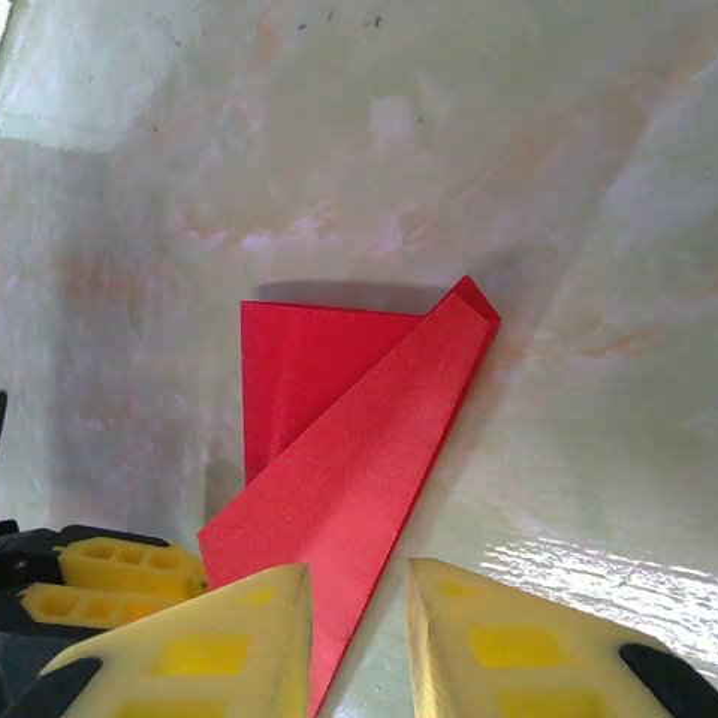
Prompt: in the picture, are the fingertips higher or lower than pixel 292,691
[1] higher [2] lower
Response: 1

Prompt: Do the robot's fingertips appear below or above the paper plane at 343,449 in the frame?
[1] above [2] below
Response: 2

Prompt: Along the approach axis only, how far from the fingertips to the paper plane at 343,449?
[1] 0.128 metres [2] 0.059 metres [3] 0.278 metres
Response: 2

